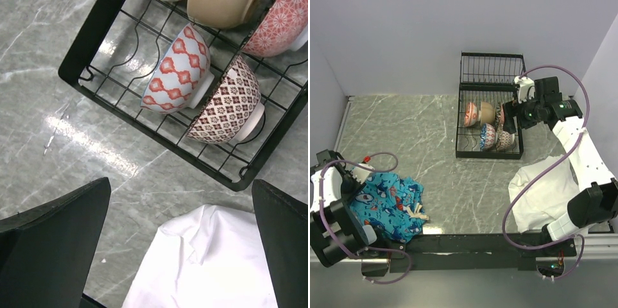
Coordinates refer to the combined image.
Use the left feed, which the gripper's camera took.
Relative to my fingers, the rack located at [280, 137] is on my right.
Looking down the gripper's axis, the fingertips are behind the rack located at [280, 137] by 138 millimetres.
